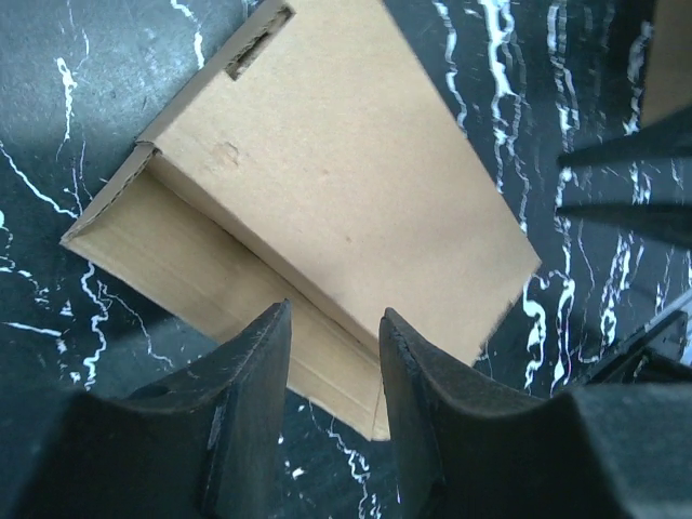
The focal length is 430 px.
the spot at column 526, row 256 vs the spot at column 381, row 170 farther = spot at column 526, row 256
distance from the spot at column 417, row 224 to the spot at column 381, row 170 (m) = 0.030
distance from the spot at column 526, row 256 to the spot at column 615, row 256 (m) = 0.212
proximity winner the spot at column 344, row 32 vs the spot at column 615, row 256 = spot at column 344, row 32
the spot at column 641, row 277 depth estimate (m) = 0.410
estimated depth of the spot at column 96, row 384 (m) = 0.179
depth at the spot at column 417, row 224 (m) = 0.179
